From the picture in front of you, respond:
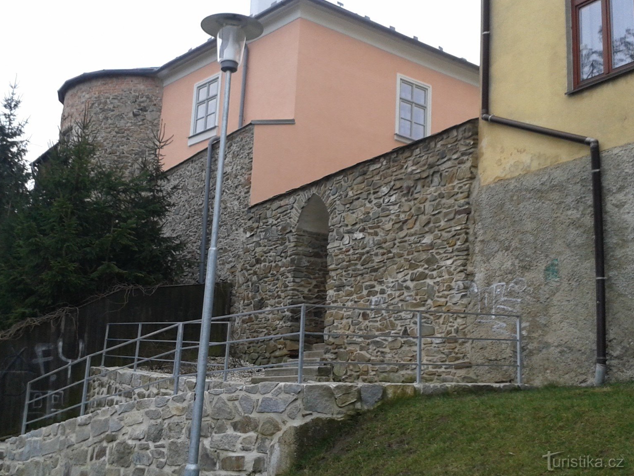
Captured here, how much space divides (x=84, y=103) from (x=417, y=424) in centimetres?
1832

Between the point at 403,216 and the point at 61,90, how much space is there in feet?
53.8

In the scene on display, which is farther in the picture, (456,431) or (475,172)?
(475,172)

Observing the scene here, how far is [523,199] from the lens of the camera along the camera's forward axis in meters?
9.35

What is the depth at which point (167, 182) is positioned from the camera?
1942 centimetres

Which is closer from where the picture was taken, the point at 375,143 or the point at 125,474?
the point at 125,474

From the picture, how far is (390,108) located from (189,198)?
17.8ft

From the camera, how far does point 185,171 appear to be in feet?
62.5

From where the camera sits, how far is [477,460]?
20.2ft

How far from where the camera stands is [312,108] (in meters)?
17.2

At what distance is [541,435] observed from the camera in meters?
6.26

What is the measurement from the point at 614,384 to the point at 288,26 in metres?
12.1

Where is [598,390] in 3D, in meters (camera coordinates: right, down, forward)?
(2.72, 1.47, 7.59)

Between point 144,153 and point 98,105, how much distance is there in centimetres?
219

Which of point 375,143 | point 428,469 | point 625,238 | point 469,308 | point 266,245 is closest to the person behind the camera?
point 428,469

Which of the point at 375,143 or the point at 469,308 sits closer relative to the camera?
the point at 469,308

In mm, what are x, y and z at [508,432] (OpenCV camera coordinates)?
(1594, 1625, 6529)

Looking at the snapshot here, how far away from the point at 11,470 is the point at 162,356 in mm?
3311

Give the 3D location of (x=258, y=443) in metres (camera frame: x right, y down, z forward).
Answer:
(-0.60, 2.07, 7.74)

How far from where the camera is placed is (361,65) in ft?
60.6

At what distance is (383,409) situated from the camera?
7.82 metres

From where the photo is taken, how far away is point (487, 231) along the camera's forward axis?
32.2 feet

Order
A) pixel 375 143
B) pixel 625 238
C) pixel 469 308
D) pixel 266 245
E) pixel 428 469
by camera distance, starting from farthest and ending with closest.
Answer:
pixel 375 143, pixel 266 245, pixel 469 308, pixel 625 238, pixel 428 469
